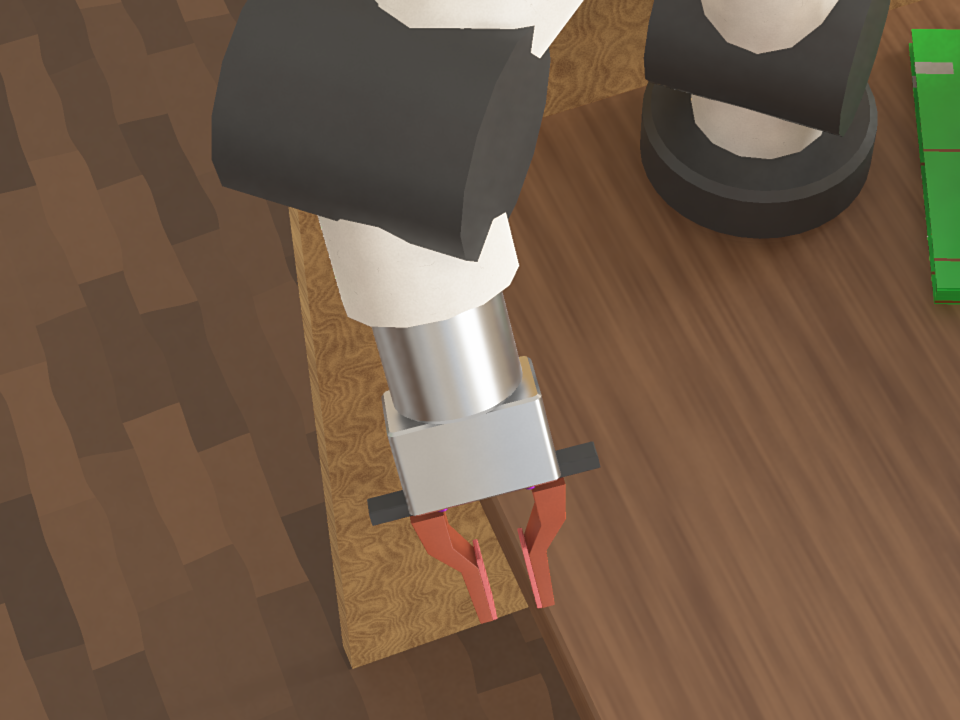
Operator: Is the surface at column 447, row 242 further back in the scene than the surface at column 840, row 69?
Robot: no
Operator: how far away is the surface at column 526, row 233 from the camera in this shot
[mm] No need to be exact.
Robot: approximately 1180 mm
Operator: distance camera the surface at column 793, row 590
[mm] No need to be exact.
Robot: approximately 1063 mm
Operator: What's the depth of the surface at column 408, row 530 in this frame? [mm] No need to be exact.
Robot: approximately 1604 mm
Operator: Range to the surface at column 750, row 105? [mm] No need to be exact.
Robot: approximately 1119 mm
